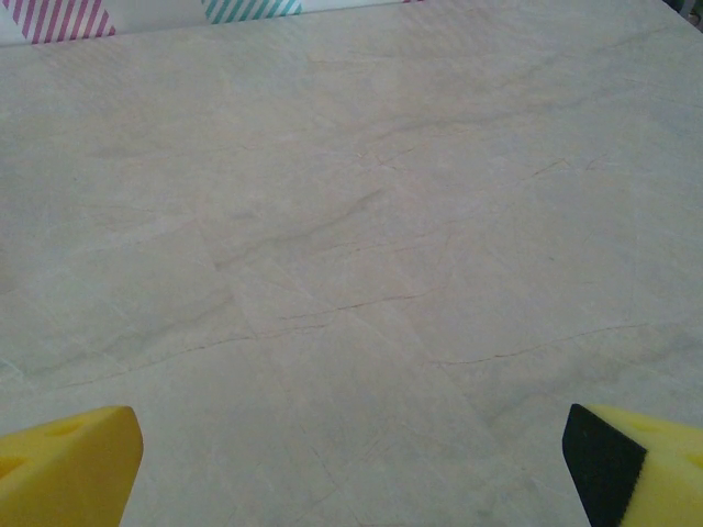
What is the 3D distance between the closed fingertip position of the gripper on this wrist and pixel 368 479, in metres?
0.064

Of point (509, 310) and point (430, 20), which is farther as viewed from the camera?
point (430, 20)

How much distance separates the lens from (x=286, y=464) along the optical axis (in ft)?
0.493

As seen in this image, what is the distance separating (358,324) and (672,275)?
0.450ft

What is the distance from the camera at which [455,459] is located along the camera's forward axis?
0.480 ft

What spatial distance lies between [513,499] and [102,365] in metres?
0.166

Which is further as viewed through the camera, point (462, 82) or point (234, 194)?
point (462, 82)

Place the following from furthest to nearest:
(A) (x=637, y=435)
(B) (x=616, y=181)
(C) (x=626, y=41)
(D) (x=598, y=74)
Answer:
1. (C) (x=626, y=41)
2. (D) (x=598, y=74)
3. (B) (x=616, y=181)
4. (A) (x=637, y=435)

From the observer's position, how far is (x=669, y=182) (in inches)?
8.58

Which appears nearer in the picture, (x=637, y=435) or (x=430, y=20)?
(x=637, y=435)

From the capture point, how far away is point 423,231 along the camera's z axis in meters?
0.212

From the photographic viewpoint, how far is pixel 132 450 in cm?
9.0

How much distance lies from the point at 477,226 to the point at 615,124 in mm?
121

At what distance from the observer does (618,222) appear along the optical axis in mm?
205

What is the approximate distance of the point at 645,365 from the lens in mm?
161

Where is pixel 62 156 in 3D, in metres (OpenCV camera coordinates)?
(-0.187, -0.072, 0.282)

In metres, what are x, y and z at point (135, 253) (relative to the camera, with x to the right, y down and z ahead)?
(-0.108, -0.006, 0.221)

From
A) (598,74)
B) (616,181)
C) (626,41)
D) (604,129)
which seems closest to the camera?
(616,181)

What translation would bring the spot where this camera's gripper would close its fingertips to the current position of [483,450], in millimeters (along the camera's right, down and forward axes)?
(46, 29, 55)

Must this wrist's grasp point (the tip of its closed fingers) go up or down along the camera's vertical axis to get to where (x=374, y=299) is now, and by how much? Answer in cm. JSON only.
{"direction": "up", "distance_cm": 2.0}

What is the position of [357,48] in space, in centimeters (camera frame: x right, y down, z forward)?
(0.9, -17.0, 33.8)

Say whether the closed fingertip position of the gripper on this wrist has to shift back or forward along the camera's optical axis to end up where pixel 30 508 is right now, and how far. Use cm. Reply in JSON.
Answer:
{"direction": "back", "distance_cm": 3.0}

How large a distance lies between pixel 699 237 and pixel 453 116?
0.144m

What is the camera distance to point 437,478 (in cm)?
14.3

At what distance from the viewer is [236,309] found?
193 mm

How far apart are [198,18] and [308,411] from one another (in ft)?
1.259

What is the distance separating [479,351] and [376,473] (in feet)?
0.200
